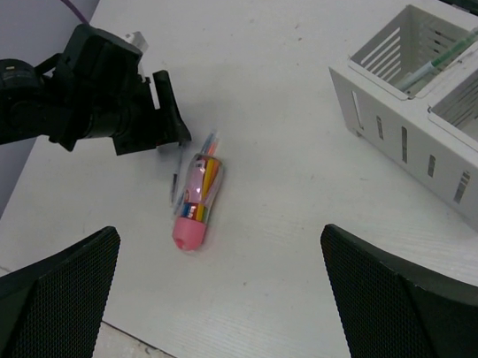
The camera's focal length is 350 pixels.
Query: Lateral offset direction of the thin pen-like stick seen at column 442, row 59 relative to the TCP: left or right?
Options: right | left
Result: right
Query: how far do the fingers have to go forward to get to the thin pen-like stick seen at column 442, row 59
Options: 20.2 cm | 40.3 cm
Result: 20.2 cm
